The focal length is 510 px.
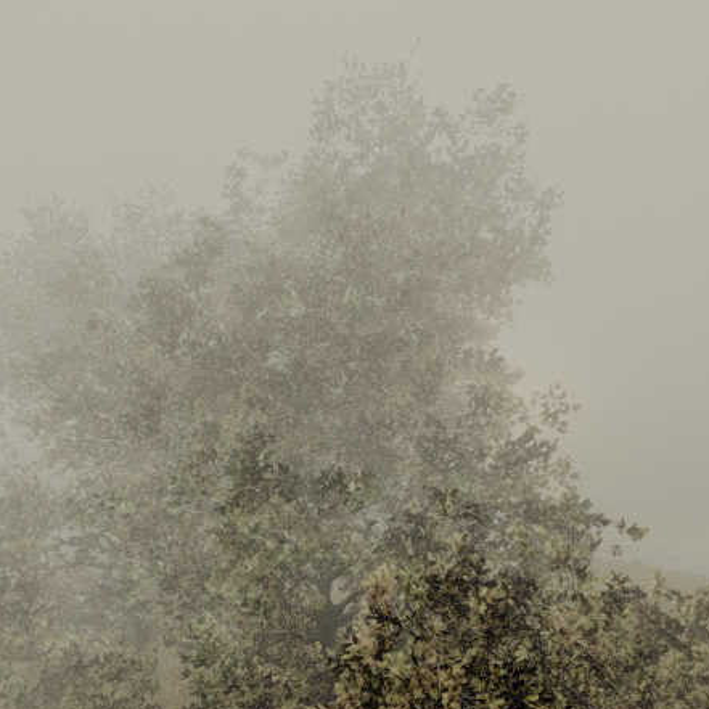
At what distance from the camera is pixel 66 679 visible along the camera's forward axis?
1443cm

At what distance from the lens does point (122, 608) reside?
14.5 meters

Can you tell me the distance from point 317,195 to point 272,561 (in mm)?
9913

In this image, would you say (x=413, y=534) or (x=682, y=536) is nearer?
(x=413, y=534)

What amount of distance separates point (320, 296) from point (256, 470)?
14.1 ft

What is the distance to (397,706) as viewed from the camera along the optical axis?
14.7ft

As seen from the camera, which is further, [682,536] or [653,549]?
[682,536]

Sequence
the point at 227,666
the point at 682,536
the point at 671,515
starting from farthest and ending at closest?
the point at 671,515 > the point at 682,536 > the point at 227,666

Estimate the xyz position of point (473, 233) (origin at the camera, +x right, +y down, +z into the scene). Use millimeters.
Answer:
(2769, -2808, 12602)

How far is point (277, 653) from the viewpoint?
11.8m

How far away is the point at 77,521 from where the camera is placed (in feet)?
40.4

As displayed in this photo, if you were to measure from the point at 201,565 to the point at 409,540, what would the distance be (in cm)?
523

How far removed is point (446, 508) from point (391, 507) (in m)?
7.45

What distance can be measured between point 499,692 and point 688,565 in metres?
29.2

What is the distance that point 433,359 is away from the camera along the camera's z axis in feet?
35.6

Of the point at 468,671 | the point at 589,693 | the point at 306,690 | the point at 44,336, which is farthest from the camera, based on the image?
the point at 44,336

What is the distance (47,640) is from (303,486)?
26.3 ft

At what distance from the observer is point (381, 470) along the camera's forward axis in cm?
1498

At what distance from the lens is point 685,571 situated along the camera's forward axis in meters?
25.8

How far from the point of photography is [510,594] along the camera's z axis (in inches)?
280

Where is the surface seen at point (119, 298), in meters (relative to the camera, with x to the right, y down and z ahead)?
(-7.96, -1.86, 17.22)

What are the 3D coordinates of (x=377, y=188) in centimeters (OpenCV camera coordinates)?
(49, -392, 1273)

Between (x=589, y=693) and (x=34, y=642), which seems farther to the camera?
(x=34, y=642)
